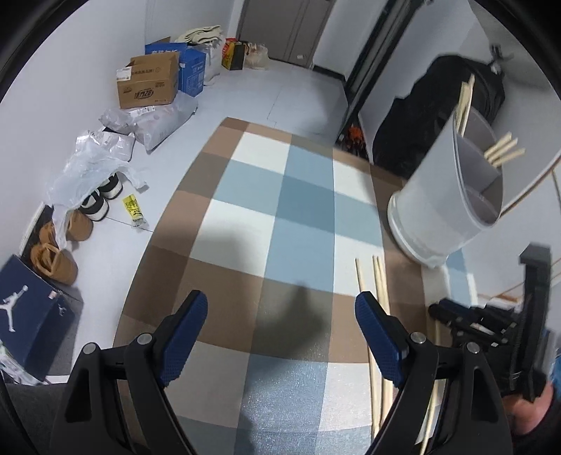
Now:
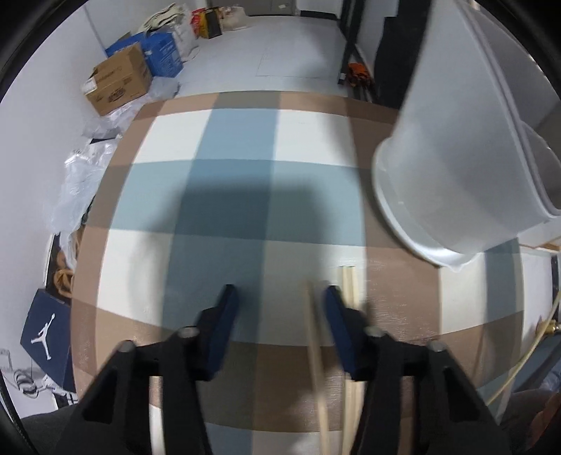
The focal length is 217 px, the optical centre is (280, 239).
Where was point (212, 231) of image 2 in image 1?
[302, 221]
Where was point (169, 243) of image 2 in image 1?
[272, 222]
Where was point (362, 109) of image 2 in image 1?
[378, 171]
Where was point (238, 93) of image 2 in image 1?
[305, 139]
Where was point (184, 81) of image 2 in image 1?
[202, 104]
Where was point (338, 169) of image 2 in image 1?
[367, 204]
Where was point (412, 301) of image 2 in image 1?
[409, 283]
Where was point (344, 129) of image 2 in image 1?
[369, 182]
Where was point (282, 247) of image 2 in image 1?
[342, 239]
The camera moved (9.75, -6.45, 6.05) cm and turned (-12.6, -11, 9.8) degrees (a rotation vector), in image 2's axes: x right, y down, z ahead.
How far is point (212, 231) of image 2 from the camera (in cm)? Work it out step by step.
Match in image 1: (302, 221)
Lens distortion: small
With the camera's turn undone = (302, 221) rotated by (12.6, 11, -9.8) degrees = (339, 162)
Shift in x = 339 - 212 = 127 px
Pixels from centre = 339 - 280 = 59 px
Depth = (focal length * move right - pixels from centre * move ahead) / shift = (217 * 9.75 - 59 * 6.05) / 127 = (2115.75 - 356.95) / 127 = 1758.8 / 127 = 13.8 cm
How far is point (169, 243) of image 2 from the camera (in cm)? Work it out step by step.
Match in image 1: (272, 222)
Lens distortion: too large to triangulate
Depth by eye ≈ 13.2 cm
